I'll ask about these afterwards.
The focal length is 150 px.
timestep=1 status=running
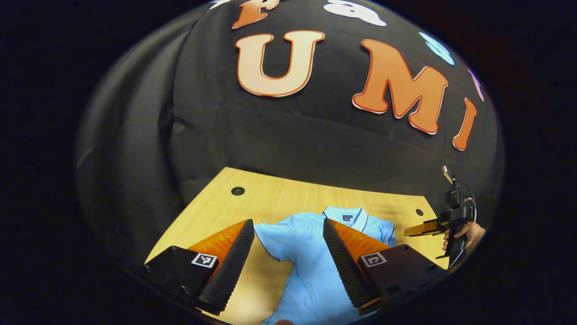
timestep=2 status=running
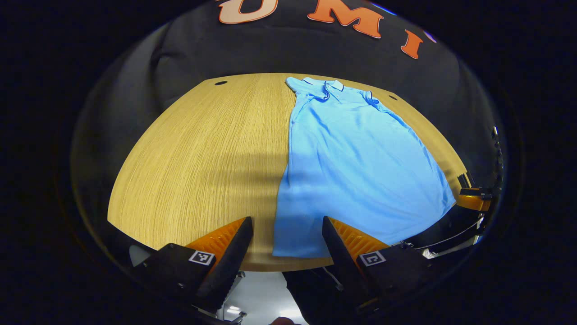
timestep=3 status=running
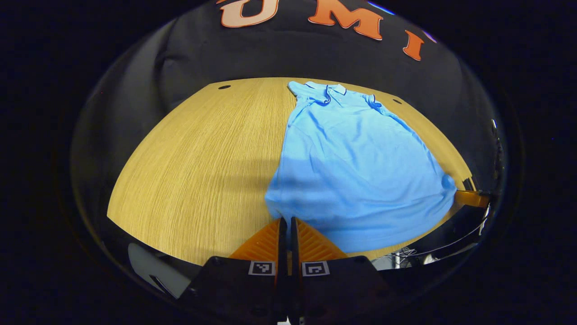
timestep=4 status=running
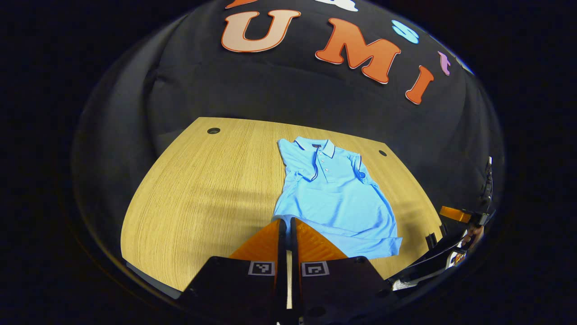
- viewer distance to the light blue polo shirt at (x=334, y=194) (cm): 38.3
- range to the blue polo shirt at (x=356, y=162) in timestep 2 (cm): 21.8
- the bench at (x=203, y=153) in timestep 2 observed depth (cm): 22.2
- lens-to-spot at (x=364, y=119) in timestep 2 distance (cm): 30.2
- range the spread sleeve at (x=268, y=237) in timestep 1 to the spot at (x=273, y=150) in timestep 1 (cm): 35.0
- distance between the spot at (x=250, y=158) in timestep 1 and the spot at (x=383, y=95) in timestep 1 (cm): 56.3
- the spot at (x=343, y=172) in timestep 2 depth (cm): 20.4
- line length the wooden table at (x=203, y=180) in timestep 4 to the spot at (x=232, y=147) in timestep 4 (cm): 18.7
